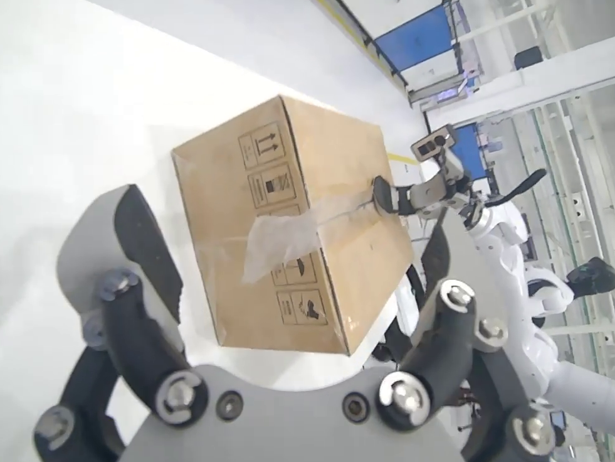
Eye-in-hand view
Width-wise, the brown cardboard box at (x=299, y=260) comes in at 22.1 cm.
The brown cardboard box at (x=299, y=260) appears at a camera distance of 26.5 cm.
